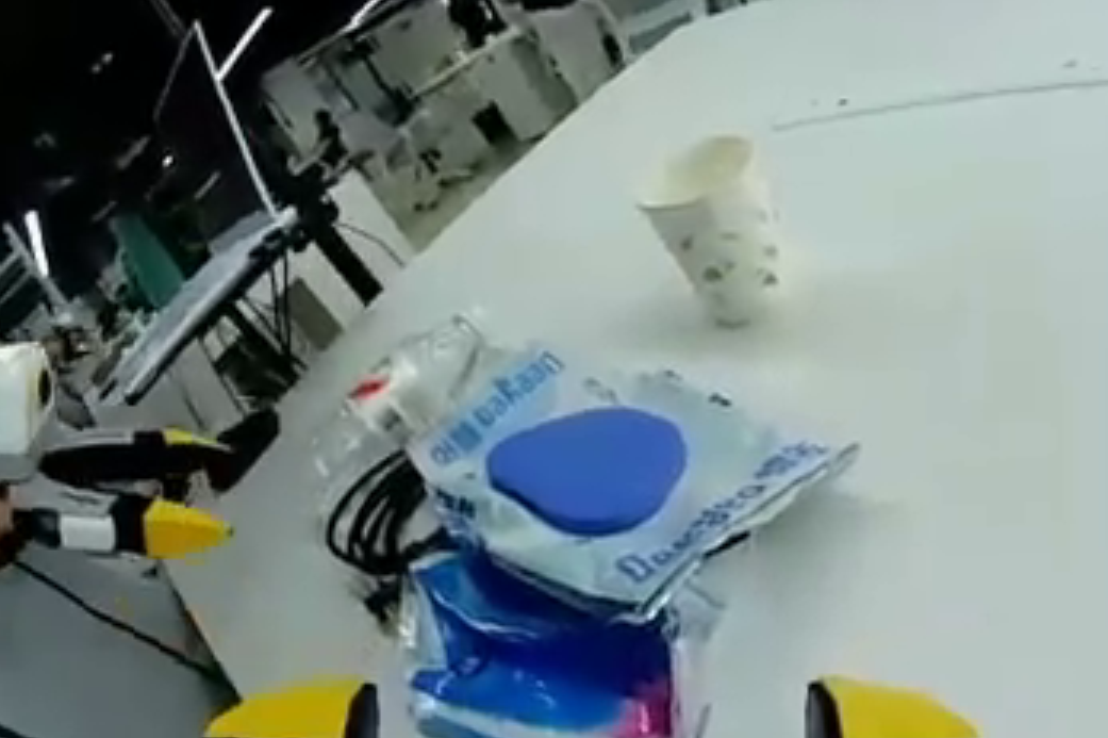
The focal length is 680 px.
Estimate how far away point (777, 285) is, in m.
0.335
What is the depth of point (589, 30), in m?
3.335
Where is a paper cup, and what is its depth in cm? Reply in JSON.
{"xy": [710, 212], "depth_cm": 30.2}
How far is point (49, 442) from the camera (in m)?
0.314
